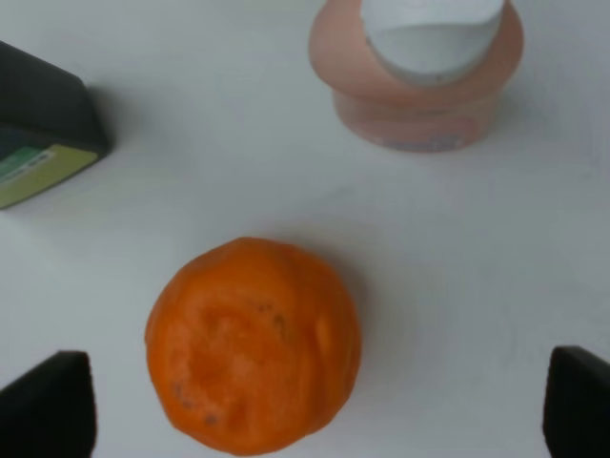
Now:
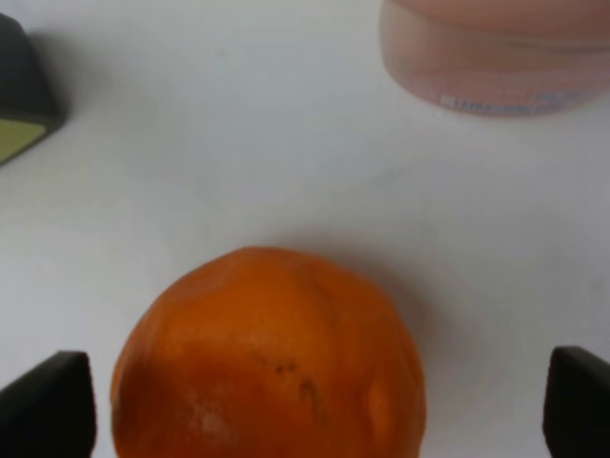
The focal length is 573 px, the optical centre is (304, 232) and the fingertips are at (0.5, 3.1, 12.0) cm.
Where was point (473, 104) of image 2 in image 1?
[394, 144]
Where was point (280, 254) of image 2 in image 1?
[265, 241]
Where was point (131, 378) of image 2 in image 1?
[161, 321]
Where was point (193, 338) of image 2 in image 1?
[205, 291]
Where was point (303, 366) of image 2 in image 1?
[277, 307]
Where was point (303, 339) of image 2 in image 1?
[277, 290]
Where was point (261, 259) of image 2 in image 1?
[252, 243]
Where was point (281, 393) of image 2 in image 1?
[261, 323]
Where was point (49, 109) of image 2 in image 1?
[100, 141]
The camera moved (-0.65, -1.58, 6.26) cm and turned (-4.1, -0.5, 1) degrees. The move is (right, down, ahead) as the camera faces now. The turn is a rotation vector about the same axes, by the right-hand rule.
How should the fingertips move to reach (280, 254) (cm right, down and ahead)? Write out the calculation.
Same point in image 1: (265, 241)
Lens distortion: small
Without the rotation = (265, 241) rotated by (4.1, 0.5, -1) degrees = (270, 201)
Disparity in y = 201 - 254 = -53 px
Pixels from centre = 201 - 232 = -31 px
Depth = (focal length * move down - pixels from centre * move ahead) / disparity = (573 * (-1.58) - (-31) * 6.26) / (-53) = (-905.34 - (-194.06)) / (-53) = -711.28 / (-53) = 13.4 cm
Right of the camera = (x - centre x) * depth / focal length = (280 - 304) * 13.4 / 573 = -0.6 cm
Down from the camera = (y - centre y) * depth / focal length = (254 - 232) * 13.4 / 573 = 0.5 cm
From the fingertips = (right, down, depth) - fingertips = (-0.6, 0.5, 13.4) - (0.5, 3.1, 12.0) = (-1.1, -2.6, 1.4) cm
Between the fingers? no
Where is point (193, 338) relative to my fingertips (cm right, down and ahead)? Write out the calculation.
Same point in image 1: (205, 291)
Lens distortion: small
Without the rotation = (205, 291) rotated by (4.1, 0.5, -1) degrees = (211, 251)
Disparity in y = 251 - 338 = -87 px
Pixels from centre = 251 - 232 = 19 px
Depth = (focal length * move down - pixels from centre * move ahead) / disparity = (573 * (-1.58) - 19 * 6.26) / (-87) = (-905.34 - 118.94) / (-87) = -1024.28 / (-87) = 11.8 cm
Right of the camera = (x - centre x) * depth / focal length = (193 - 304) * 11.8 / 573 = -2.3 cm
Down from the camera = (y - centre y) * depth / focal length = (338 - 232) * 11.8 / 573 = 2.2 cm
From the fingertips = (right, down, depth) - fingertips = (-2.3, 2.2, 11.8) - (0.5, 3.1, 12.0) = (-2.8, -0.9, -0.2) cm
Between the fingers? maybe
